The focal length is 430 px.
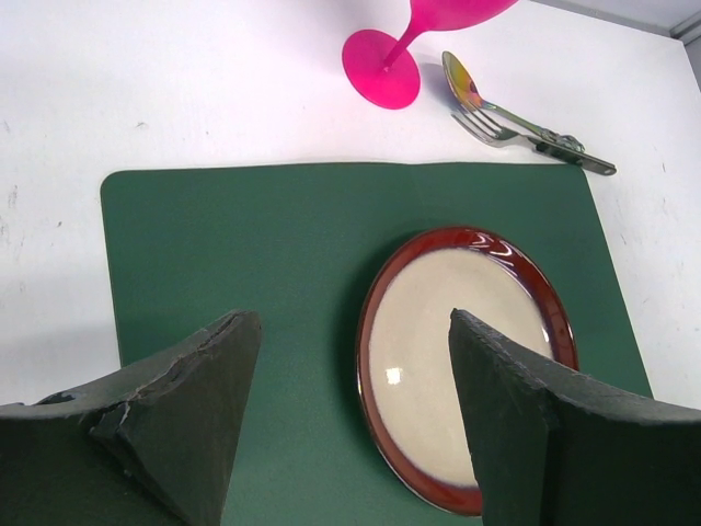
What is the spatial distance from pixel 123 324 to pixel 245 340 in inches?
5.42

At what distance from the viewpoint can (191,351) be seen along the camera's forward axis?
0.331ft

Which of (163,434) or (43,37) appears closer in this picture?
(163,434)

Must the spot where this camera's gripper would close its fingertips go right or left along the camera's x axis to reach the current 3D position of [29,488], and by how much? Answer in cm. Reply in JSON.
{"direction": "left", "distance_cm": 3.9}

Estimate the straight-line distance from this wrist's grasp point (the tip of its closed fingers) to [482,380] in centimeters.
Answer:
5.3

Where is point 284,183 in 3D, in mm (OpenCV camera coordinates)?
(-46, -58, 299)

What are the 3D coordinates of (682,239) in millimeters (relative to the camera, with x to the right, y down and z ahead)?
(399, -33, 510)

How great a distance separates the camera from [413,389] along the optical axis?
293 millimetres

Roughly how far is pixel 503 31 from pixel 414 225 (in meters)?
0.271

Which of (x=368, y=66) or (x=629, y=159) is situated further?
(x=629, y=159)

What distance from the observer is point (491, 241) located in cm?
34.0

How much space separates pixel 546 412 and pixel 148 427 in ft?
0.224

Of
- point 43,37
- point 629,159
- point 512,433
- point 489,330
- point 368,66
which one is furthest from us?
point 629,159

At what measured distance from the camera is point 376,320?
292 millimetres

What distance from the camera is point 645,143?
0.525m

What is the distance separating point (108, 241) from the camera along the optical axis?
24.3cm

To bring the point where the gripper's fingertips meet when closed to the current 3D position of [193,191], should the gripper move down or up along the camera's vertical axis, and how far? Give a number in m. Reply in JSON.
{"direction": "up", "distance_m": 0.066}

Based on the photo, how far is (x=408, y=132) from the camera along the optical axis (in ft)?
1.180

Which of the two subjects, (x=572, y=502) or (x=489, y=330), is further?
(x=489, y=330)

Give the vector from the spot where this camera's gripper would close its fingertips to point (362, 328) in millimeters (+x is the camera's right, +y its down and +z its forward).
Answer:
(7, 21, 124)

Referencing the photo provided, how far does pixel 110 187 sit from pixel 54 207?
30 mm

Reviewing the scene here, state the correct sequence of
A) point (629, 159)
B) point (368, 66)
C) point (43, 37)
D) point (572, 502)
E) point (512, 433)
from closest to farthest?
point (572, 502) < point (512, 433) < point (43, 37) < point (368, 66) < point (629, 159)

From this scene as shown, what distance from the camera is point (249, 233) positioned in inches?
11.00

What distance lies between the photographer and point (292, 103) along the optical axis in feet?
1.042

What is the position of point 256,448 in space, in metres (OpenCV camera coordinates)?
(-0.055, 0.107, 0.251)

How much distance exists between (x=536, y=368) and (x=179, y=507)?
79mm

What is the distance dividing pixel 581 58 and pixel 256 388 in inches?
20.64
